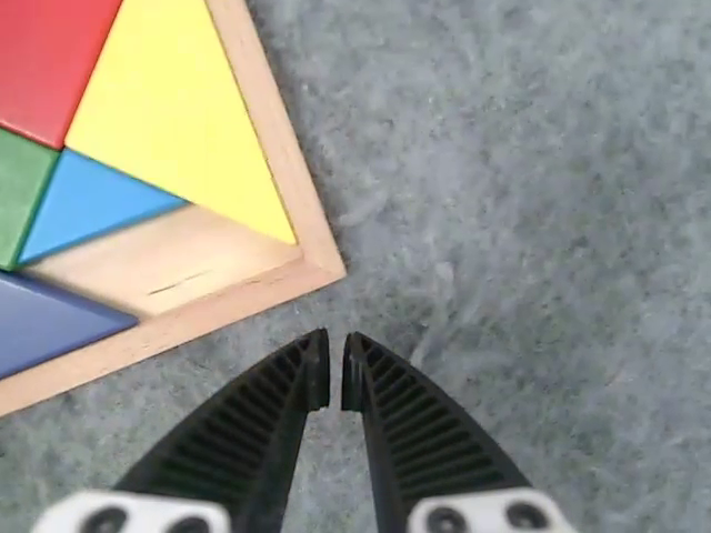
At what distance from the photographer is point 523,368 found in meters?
0.179

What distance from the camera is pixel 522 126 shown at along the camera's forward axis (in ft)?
0.549

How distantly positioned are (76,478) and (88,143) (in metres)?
0.102

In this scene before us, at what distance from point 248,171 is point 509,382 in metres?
0.114

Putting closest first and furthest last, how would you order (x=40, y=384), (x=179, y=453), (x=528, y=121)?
1. (x=179, y=453)
2. (x=40, y=384)
3. (x=528, y=121)

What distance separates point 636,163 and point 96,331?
18.3cm

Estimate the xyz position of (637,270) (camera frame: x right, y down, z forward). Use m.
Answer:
(0.098, 0.001, 0.182)

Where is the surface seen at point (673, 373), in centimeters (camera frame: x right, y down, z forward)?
(11.6, 4.0, 19.0)

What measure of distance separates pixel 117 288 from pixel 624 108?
176 mm

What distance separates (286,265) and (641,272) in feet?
0.419

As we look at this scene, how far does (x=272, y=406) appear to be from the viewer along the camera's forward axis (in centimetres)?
10.0

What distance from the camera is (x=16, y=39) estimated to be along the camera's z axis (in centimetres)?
12.9

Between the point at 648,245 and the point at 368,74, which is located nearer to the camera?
the point at 368,74

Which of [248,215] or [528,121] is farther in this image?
[528,121]

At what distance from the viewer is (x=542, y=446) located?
184mm

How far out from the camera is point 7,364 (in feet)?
0.459

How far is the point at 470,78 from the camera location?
16.2cm

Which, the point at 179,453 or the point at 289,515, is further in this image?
the point at 289,515

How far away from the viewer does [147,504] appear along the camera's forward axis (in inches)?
2.81

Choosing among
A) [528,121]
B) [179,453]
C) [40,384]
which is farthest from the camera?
[528,121]

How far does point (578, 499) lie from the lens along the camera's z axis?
189 millimetres

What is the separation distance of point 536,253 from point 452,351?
0.044m

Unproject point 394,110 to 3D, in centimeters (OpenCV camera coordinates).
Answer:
(0.9, -5.0, 15.9)
